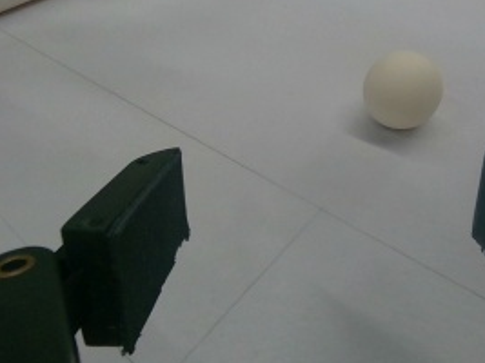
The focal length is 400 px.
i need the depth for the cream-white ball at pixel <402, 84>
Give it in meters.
Roughly 0.187 m.
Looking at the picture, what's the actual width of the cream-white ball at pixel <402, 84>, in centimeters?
3.7 cm or so.
